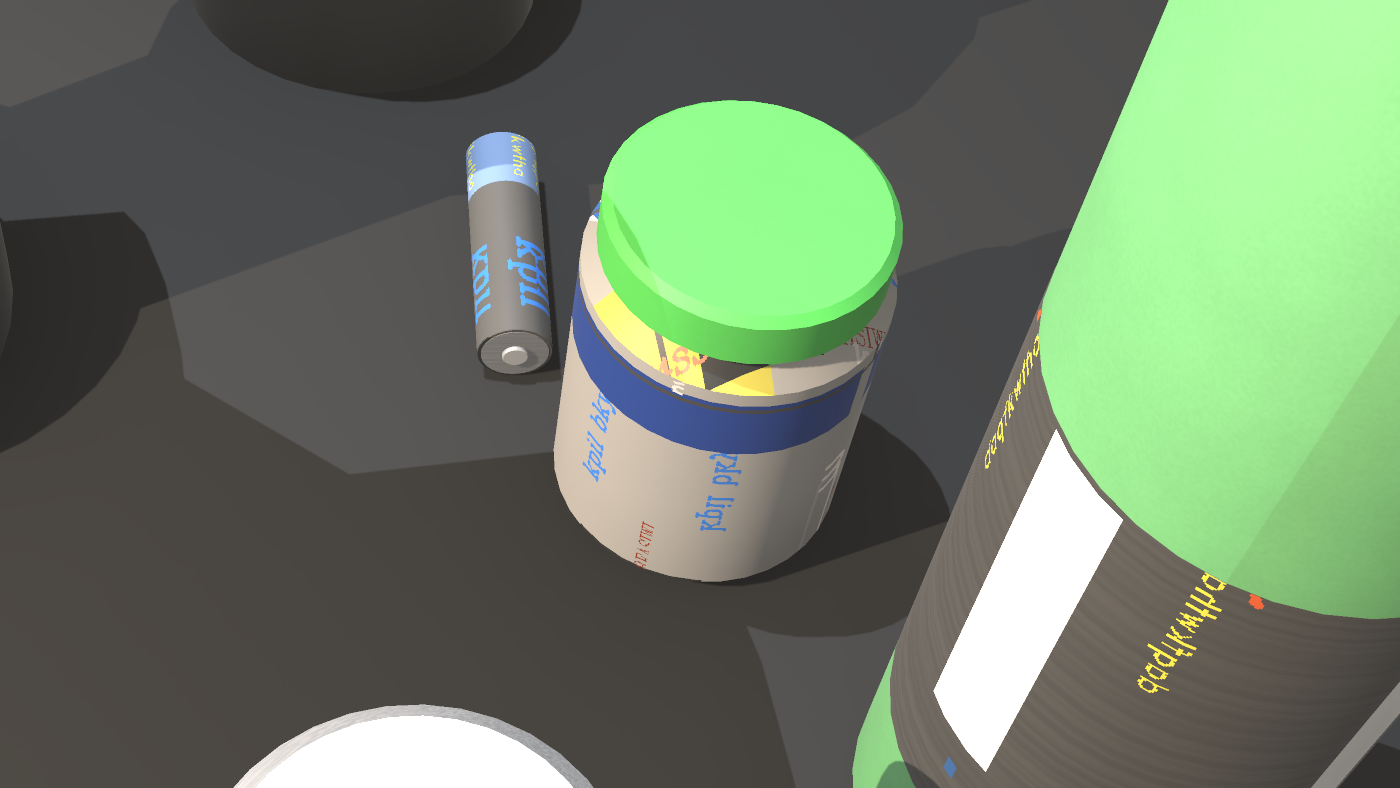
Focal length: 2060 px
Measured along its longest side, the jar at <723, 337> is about 110 millimeters.
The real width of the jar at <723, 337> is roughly 65 millimeters.
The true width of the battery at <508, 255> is 18 millimeters.
